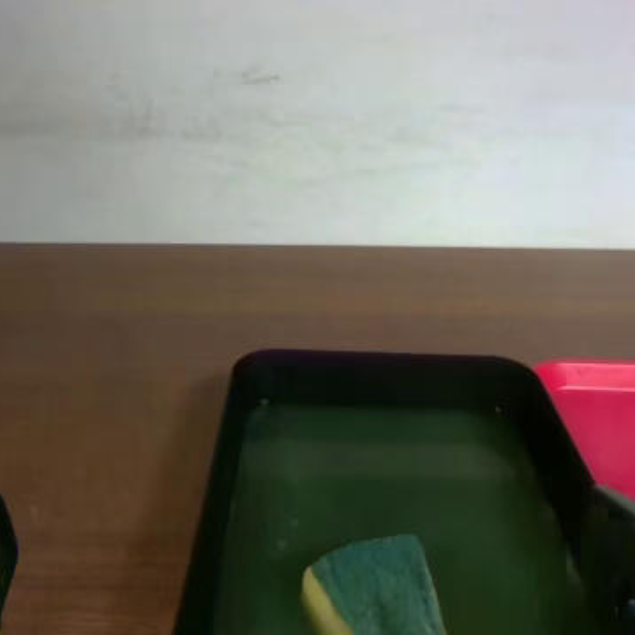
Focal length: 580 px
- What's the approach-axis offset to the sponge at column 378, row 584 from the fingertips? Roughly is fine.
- About 10 centimeters
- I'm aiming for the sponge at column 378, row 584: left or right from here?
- Right
